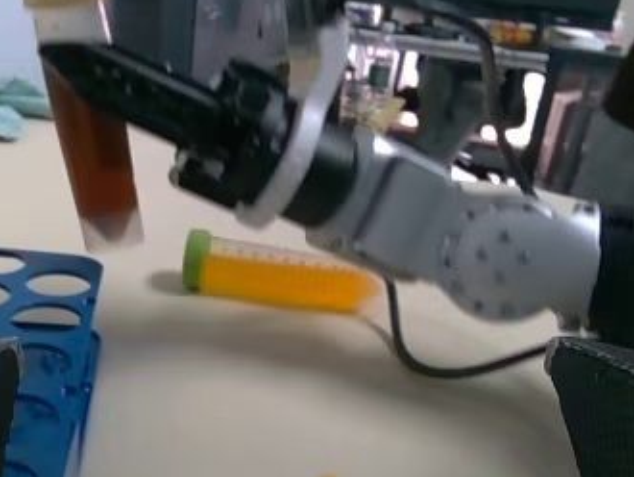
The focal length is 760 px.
<question>Could you estimate how far the spot at (219, 285) is from the camera in cm?</question>
<answer>About 41.5 cm.</answer>
<question>Work out which of the spot at (581, 281) and the spot at (52, 389) is closer to the camera.</question>
<answer>The spot at (52, 389).</answer>
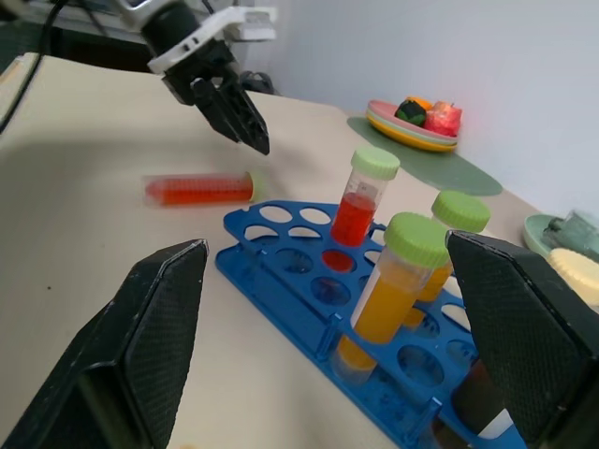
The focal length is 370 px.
<question>Could you estimate how far the spot at (508, 303) is from the camera in cm?</question>
<answer>About 7.3 cm.</answer>
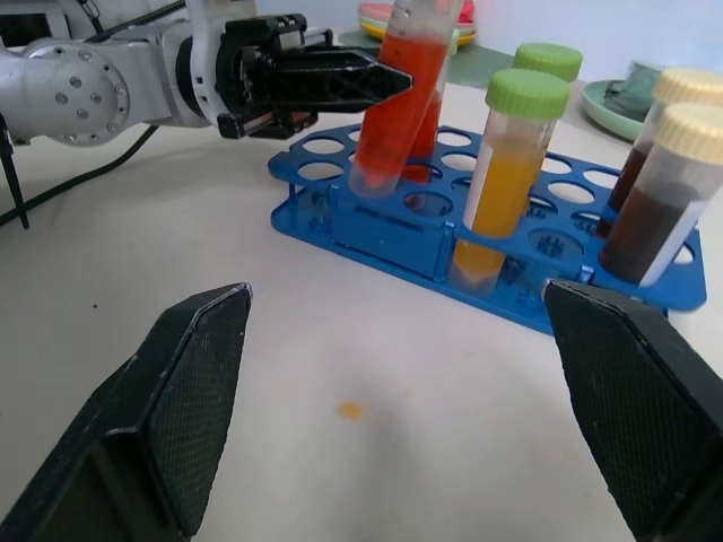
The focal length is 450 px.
<question>Could you estimate how far the spot at (539, 229) is from the camera in cm?</question>
<answer>About 24.0 cm.</answer>
